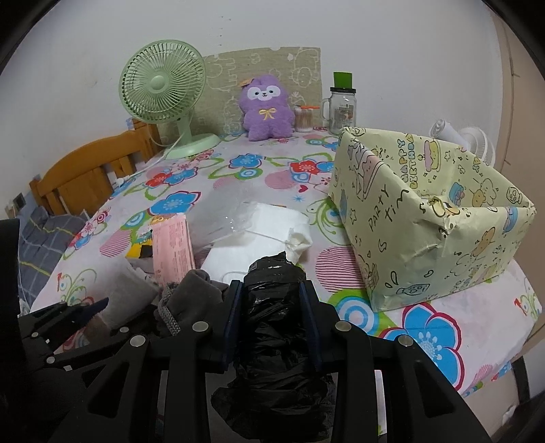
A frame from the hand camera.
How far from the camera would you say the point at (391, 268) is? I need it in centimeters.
I'd estimate 10.9 centimeters.

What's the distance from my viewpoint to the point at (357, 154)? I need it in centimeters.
About 14.6 centimeters.

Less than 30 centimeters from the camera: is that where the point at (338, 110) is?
no

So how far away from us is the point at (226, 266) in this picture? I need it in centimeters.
15.9 centimeters, roughly.

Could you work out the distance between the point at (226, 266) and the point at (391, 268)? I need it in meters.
That's roughly 0.117 meters.

